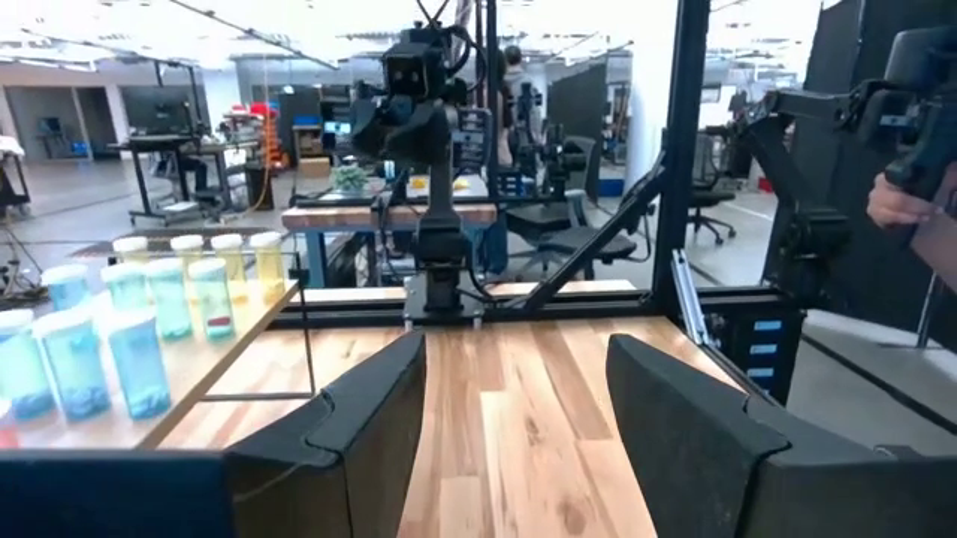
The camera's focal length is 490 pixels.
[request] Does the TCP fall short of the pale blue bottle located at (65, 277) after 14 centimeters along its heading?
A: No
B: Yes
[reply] B
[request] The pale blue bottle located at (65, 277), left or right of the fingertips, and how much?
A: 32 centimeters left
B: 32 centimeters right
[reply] A
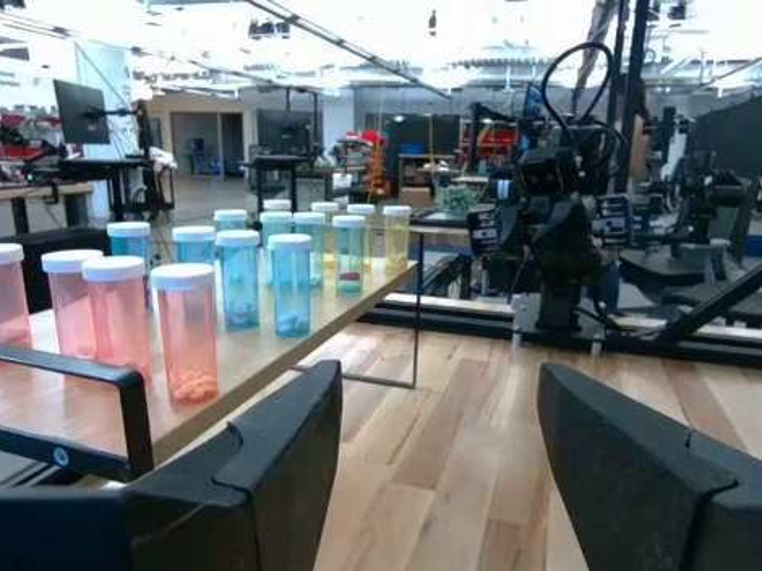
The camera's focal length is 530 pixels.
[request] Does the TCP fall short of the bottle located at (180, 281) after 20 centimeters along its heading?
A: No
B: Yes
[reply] A
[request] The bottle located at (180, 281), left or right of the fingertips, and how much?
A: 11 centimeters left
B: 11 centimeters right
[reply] A
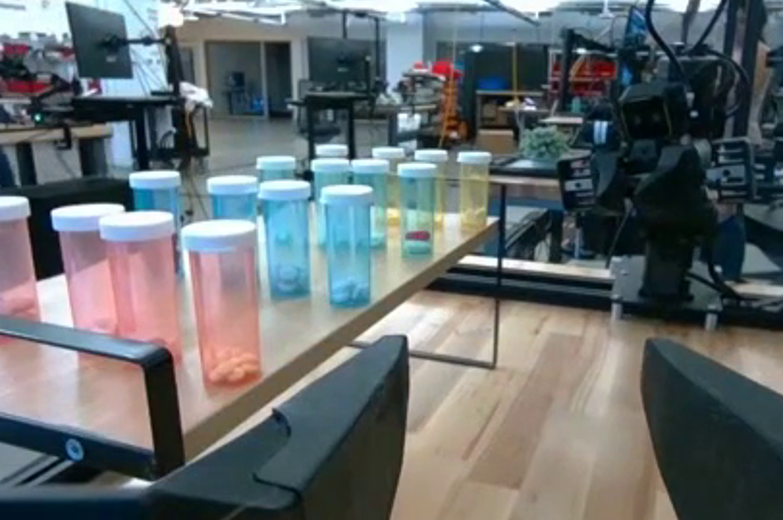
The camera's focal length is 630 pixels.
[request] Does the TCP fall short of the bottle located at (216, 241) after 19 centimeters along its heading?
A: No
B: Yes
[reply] A
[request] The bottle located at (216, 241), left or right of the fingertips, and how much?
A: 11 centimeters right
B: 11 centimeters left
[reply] B
